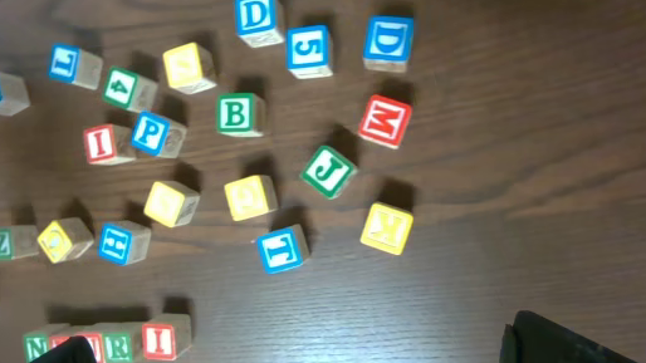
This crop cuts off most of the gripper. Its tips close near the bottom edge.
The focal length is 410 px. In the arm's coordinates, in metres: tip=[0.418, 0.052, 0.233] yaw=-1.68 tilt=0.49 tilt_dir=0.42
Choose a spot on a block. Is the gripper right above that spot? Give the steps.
Block: at (388, 224)
Where the gripper would land: (369, 250)
Gap right in the image ≈ 0.016 m
Gap up in the image ≈ 0.023 m
Image right, in the arm's axes = (cos(yaw), sin(yaw)) = (cos(-1.68), sin(-1.68)) = (-0.109, -0.994)
Image up, in the arm's axes = (-sin(yaw), cos(yaw)) = (0.994, -0.109)
Move = gap right * image right + gap up * image up = 0.016 * (-0.109, -0.994) + 0.023 * (0.994, -0.109) = (0.021, -0.018) m
Goal = tip + move = (0.418, 0.052) + (0.021, -0.018) = (0.439, 0.034) m
Distance to move = sqrt(0.021^2 + (-0.018)^2) = 0.028 m
Lined up (within 0.02 m)? 0.028 >= 0.02, so no
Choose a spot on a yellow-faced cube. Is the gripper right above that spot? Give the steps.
Yellow-faced cube: at (249, 191)
Where the gripper would land: (369, 250)
Gap right in the image ≈ -0.090 m
Gap up in the image ≈ 0.047 m
Image right, in the arm's axes = (cos(yaw), sin(yaw)) = (cos(-1.68), sin(-1.68)) = (-0.109, -0.994)
Image up, in the arm's axes = (-sin(yaw), cos(yaw)) = (0.994, -0.109)
Move = gap right * image right + gap up * image up = -0.090 * (-0.109, -0.994) + 0.047 * (0.994, -0.109) = (0.057, 0.084) m
Goal = tip + move = (0.418, 0.052) + (0.057, 0.084) = (0.475, 0.136) m
Distance to move = sqrt(0.057^2 + 0.084^2) = 0.102 m
Lined up (within 0.02 m)? 0.102 >= 0.02, so no
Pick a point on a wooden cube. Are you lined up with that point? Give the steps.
Wooden cube: at (174, 200)
Where the gripper would land: (369, 250)
Gap right in the image ≈ -0.156 m
Gap up in the image ≈ 0.040 m
Image right, in the arm's axes = (cos(yaw), sin(yaw)) = (cos(-1.68), sin(-1.68)) = (-0.109, -0.994)
Image up, in the arm's axes = (-sin(yaw), cos(yaw)) = (0.994, -0.109)
Move = gap right * image right + gap up * image up = -0.156 * (-0.109, -0.994) + 0.040 * (0.994, -0.109) = (0.057, 0.151) m
Goal = tip + move = (0.418, 0.052) + (0.057, 0.151) = (0.475, 0.203) m
Distance to move = sqrt(0.057^2 + 0.151^2) = 0.161 m
Lined up (within 0.02 m)? 0.161 >= 0.02, so no
